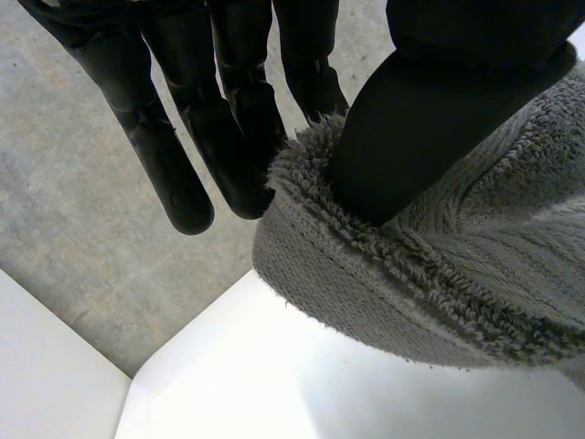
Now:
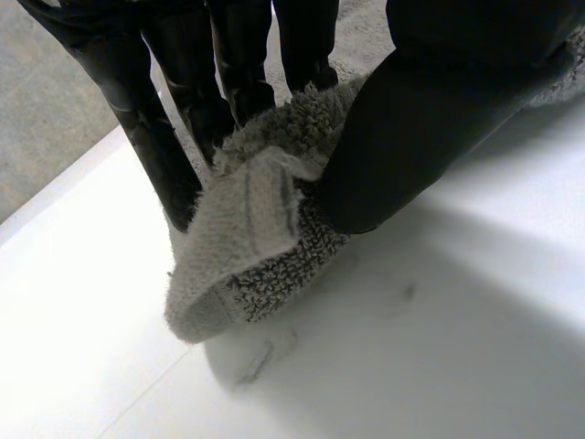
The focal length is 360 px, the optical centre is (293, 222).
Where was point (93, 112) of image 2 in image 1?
[227, 264]
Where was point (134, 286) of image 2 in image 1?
out of view
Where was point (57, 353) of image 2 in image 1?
out of view
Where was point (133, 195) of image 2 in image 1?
[272, 396]
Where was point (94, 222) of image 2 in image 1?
[237, 415]
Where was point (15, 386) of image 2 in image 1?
out of view
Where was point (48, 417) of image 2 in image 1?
out of view
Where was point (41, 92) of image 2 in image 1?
[190, 252]
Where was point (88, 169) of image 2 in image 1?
[222, 326]
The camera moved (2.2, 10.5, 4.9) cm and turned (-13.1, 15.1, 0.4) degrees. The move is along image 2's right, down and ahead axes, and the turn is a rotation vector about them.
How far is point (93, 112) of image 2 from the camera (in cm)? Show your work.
Same point in image 1: (227, 264)
Lens distortion: small
With the camera's turn undone = (227, 264) rotated by (13.1, -15.1, -0.4) degrees = (121, 182)
Disparity in y = 182 − 112 = 70 px
Pixels from centre = 182 − 222 = -40 px
Depth = (focal length × move down − pixels from centre × move ahead) / disparity = (360 × 10.5 − (-40) × 4.9) / 70 = (3780 − (-196)) / 70 = 3976 / 70 = 56.8 cm
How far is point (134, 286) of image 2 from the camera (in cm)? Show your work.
Same point in image 1: out of view, so can't triangulate
Depth by eye ≈ 19.5 cm
